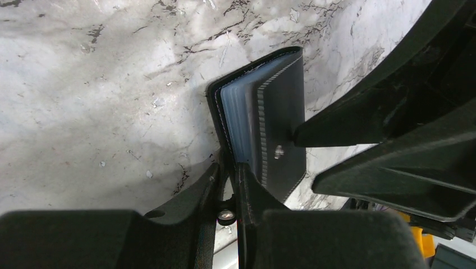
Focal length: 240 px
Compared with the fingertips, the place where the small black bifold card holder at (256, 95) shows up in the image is higher.
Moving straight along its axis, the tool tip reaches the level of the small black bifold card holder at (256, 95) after 0.020 m.
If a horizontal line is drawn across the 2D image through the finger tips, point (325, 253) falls below it.
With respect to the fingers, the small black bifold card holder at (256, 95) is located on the right.
